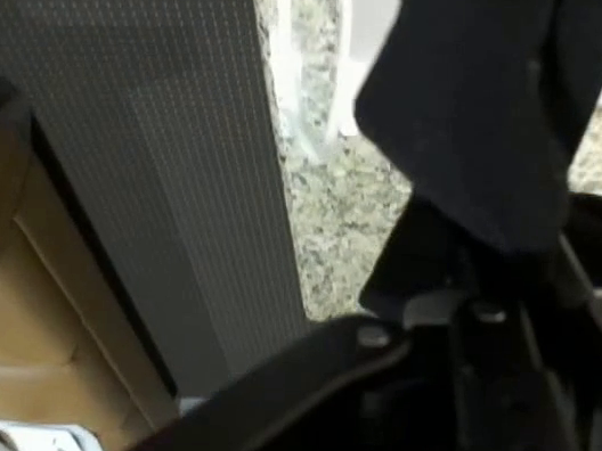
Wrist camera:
Which object, pixel (19, 215) or pixel (90, 421), has more distance to the camera? pixel (90, 421)
Say the depth of pixel (35, 148). 2.33 m
What depth would a depth sensor at the camera report for pixel (244, 231)? 2.61 m
